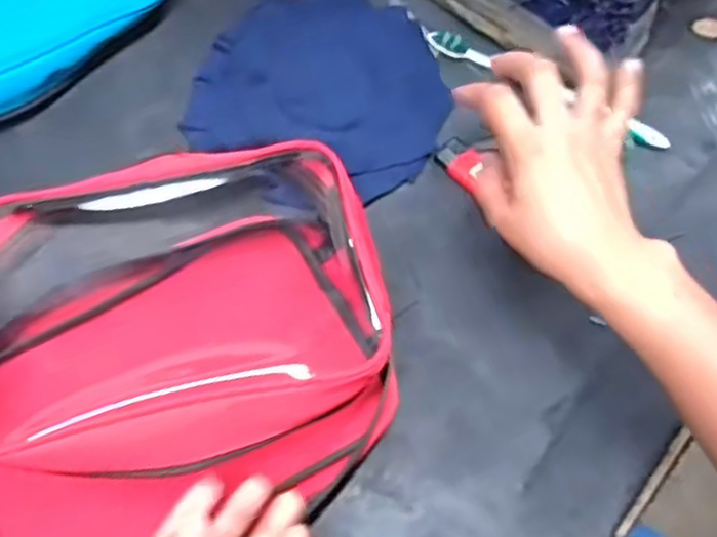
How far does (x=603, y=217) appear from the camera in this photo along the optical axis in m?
0.403

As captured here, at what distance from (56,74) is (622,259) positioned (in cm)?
38.0

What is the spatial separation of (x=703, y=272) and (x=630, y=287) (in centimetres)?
13.4

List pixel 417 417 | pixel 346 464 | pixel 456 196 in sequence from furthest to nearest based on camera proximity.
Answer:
1. pixel 456 196
2. pixel 417 417
3. pixel 346 464

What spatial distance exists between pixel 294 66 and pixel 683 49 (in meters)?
0.282

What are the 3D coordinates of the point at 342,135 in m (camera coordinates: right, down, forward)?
(-0.011, -0.091, 0.503)

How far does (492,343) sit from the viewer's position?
1.541ft

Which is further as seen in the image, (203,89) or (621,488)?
(203,89)

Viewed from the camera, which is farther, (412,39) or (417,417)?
(412,39)

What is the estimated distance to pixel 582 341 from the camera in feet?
1.550

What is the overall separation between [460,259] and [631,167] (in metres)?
0.134

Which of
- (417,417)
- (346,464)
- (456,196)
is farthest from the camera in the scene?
(456,196)

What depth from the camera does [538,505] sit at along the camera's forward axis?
1.444 ft

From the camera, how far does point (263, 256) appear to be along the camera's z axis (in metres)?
0.480

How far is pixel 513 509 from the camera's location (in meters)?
0.439

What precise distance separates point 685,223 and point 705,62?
13.2 centimetres

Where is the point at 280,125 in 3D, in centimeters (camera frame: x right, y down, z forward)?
(-5.4, -9.9, 50.4)

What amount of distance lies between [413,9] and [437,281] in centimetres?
22.0

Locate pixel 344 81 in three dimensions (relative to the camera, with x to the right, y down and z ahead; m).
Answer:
(-0.010, -0.131, 0.514)

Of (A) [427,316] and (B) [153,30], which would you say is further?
(B) [153,30]

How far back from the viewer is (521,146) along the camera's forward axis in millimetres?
407

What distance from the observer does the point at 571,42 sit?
0.433m

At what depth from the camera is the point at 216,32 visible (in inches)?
20.89
